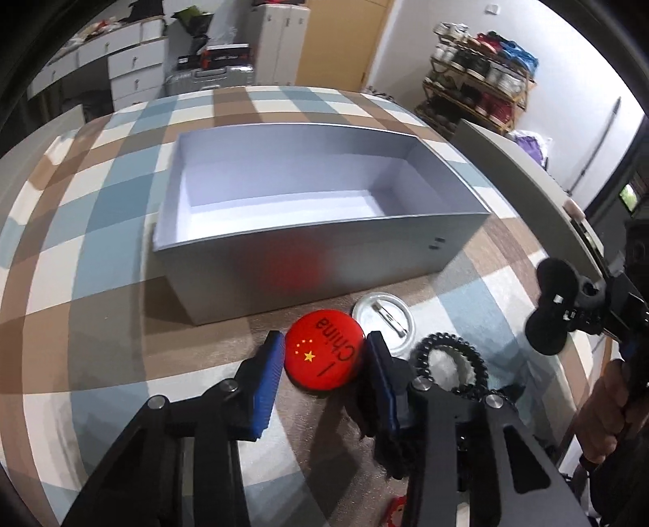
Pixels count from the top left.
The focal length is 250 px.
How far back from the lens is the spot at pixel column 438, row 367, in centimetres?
13.5 cm
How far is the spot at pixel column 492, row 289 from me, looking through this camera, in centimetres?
18.4 cm
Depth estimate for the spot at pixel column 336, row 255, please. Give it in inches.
4.4 in
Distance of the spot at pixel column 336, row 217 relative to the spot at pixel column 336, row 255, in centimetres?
8.0 cm
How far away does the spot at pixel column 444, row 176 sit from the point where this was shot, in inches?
6.2 in
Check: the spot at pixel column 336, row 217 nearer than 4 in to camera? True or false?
false
